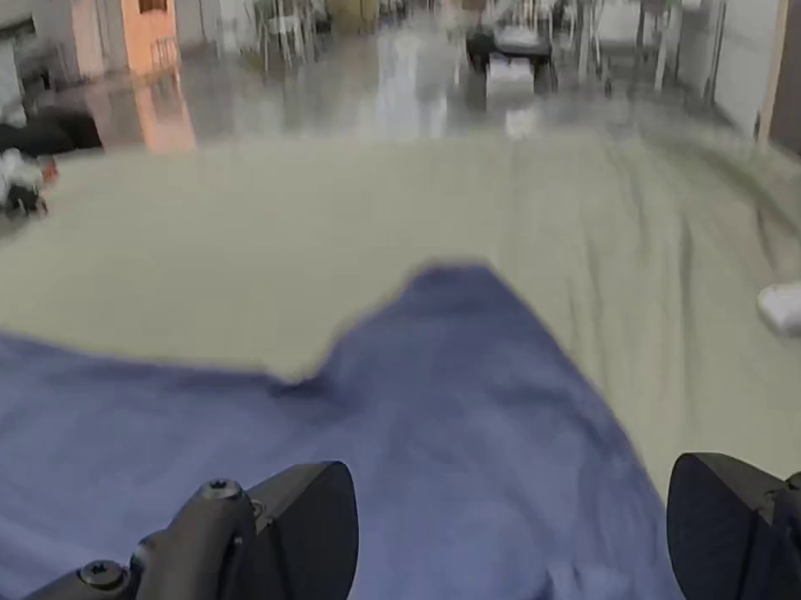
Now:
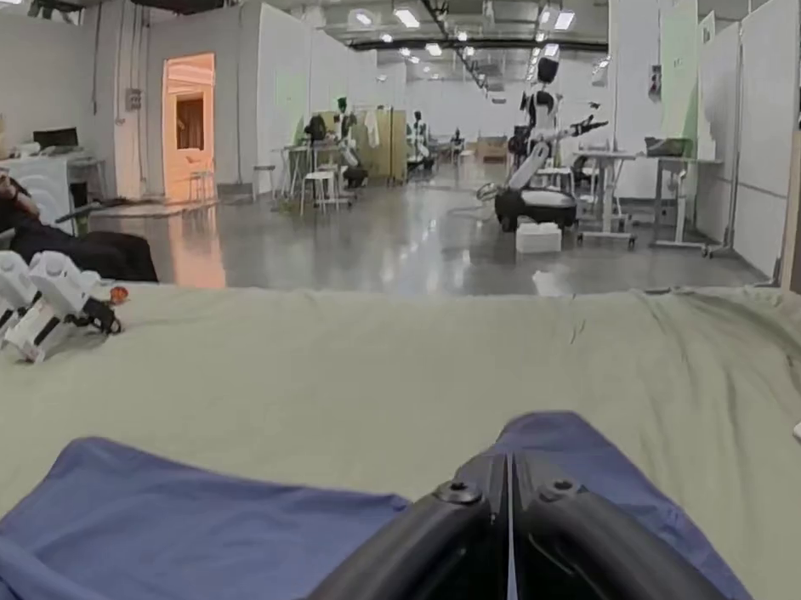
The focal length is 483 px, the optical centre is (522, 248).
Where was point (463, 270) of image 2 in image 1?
[441, 118]
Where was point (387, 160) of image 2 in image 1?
[357, 6]
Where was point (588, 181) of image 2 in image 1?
[568, 27]
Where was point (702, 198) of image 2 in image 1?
[685, 47]
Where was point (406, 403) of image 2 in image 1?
[309, 255]
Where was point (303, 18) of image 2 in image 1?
out of view
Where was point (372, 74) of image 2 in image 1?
out of view
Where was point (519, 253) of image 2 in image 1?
[490, 96]
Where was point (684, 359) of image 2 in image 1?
[637, 205]
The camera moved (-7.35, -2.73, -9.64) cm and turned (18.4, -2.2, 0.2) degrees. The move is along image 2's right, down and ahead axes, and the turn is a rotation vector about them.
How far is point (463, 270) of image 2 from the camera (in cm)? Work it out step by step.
In image 1: (441, 118)
Lens distortion: small
With the camera's turn undone = (441, 118) rotated by (-18.4, 2.2, -0.2) degrees = (462, 277)
Shift in y = 277 − 270 = 7 px, too small to triangulate
Depth ≈ 314.5 cm
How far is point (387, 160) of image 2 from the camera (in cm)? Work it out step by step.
In image 1: (357, 6)
Lens distortion: too large to triangulate
Depth ≈ 689.2 cm
